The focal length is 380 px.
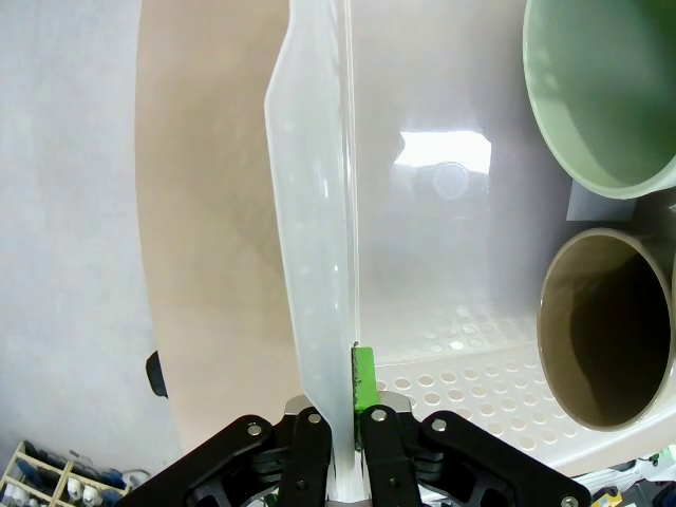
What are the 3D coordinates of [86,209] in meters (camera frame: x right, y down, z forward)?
(-0.890, -0.174, 1.142)

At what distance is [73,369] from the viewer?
155.5 cm

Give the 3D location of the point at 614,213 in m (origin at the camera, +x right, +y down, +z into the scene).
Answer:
(0.156, -0.025, 0.175)

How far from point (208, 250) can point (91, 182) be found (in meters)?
1.228

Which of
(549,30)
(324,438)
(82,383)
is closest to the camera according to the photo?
(324,438)

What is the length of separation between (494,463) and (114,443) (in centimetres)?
254.2

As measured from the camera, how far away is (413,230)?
6.97 inches

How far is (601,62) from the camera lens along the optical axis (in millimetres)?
130

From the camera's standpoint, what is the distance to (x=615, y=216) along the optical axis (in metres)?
0.175

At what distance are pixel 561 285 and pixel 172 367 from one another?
229 millimetres

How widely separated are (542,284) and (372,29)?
0.483 feet

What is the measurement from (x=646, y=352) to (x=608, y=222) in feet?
0.260

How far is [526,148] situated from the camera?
0.163 meters

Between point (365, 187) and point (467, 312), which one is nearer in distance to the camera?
point (365, 187)

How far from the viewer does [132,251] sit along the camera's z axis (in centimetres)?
123.0

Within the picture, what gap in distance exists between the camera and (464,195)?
16.9 centimetres

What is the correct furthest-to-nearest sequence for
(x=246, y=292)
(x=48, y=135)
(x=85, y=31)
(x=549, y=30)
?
(x=48, y=135) > (x=85, y=31) > (x=246, y=292) > (x=549, y=30)

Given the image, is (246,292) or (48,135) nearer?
(246,292)

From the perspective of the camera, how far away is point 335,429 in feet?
0.308

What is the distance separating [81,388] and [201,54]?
6.987 feet

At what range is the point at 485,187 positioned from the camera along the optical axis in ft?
0.549

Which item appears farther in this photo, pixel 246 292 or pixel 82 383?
pixel 82 383

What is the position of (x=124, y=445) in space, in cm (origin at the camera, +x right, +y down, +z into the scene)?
(-130.5, 113.9, 188.6)
